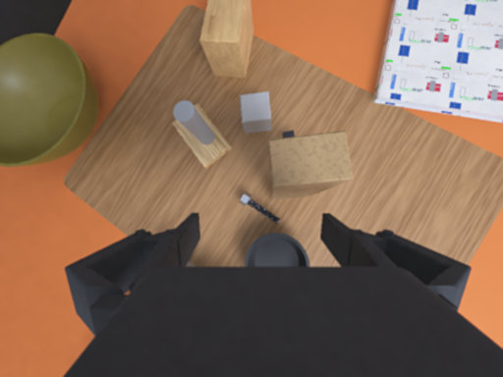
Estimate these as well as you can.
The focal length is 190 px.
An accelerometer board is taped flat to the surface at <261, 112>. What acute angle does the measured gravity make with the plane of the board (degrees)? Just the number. 90
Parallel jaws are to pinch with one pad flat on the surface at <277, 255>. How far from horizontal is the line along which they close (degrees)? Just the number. 90
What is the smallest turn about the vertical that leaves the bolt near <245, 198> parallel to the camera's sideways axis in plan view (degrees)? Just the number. 34
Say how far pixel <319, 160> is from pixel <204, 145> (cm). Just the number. 15
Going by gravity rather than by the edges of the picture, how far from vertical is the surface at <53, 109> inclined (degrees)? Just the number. 88
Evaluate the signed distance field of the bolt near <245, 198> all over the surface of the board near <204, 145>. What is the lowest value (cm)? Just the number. 5
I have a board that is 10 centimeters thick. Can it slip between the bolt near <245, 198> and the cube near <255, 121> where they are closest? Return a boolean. false
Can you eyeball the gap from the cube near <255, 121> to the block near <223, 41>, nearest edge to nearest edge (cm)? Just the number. 4
